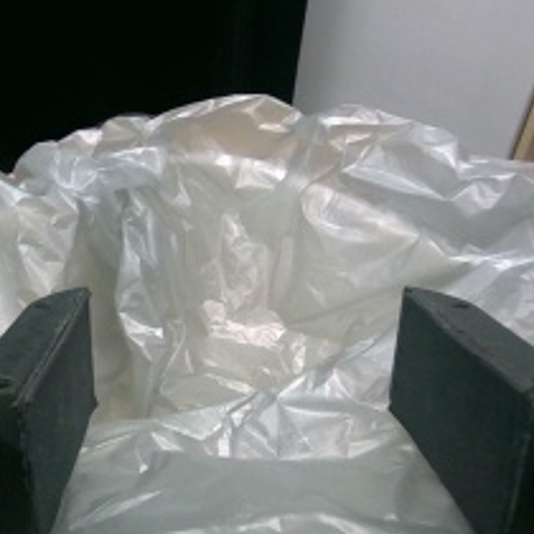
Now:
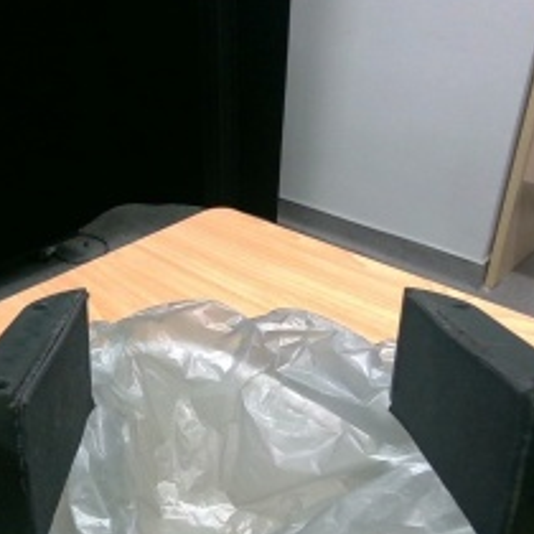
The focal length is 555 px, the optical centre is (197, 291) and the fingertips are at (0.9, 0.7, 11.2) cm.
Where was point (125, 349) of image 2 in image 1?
[168, 155]
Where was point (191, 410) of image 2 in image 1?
[240, 226]
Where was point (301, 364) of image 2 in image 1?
[371, 163]
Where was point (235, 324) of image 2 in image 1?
[292, 122]
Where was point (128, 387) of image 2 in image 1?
[174, 197]
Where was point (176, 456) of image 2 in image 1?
[223, 274]
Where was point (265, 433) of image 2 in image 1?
[327, 242]
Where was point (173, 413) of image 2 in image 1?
[219, 229]
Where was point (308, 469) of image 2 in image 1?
[375, 280]
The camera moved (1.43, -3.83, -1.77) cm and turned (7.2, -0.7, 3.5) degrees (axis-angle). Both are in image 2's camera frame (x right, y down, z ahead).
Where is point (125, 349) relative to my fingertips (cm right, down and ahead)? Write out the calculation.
Match in image 1: (168, 155)
Lens distortion: small
With the camera's turn undone = (168, 155) rotated by (-7.2, 0.7, -3.5) degrees = (169, 229)
Disparity in y = 229 − 349 = -120 px
Pixels from centre = 229 − 291 = -62 px
Depth = (focal length × move down − pixels from centre × move ahead) ÷ disparity = (555 × (-3.83) − (-62) × (-1.77)) ÷ (-120) = (-2125.65 − 109.74) ÷ (-120) = -2235.39 ÷ (-120) = 18.6 cm
Right of the camera = (x − centre x) × depth ÷ focal length = (125 − 197) × 18.6 ÷ 555 = -2.4 cm
Down from the camera = (y − centre y) × depth ÷ focal length = (349 − 291) × 18.6 ÷ 555 = 1.9 cm
From the fingertips = (right, down, depth) − fingertips = (-2.4, 1.9, 18.6) − (0.9, 0.7, 11.2) = (-3.3, 1.2, 7.4) cm
Between the fingers? no
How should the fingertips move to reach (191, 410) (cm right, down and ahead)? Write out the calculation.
Match in image 1: (240, 226)
Lens distortion: small
With the camera's turn undone = (240, 226) rotated by (-7.2, 0.7, -3.5) degrees = (245, 293)
Disparity in y = 293 − 410 = -117 px
Pixels from centre = 293 − 291 = 2 px
Depth = (focal length × move down − pixels from centre × move ahead) ÷ disparity = (555 × (-3.83) − 2 × (-1.77)) ÷ (-117) = (-2125.65 − (-3.54)) ÷ (-117) = -2122.11 ÷ (-117) = 18.1 cm
Right of the camera = (x − centre x) × depth ÷ focal length = (191 − 197) × 18.1 ÷ 555 = -0.2 cm
Down from the camera = (y − centre y) × depth ÷ focal length = (410 − 291) × 18.1 ÷ 555 = 3.9 cm
From the fingertips = (right, down, depth) − fingertips = (-0.2, 3.9, 18.1) − (0.9, 0.7, 11.2) = (-1.1, 3.2, 6.9) cm
Between the fingers? no
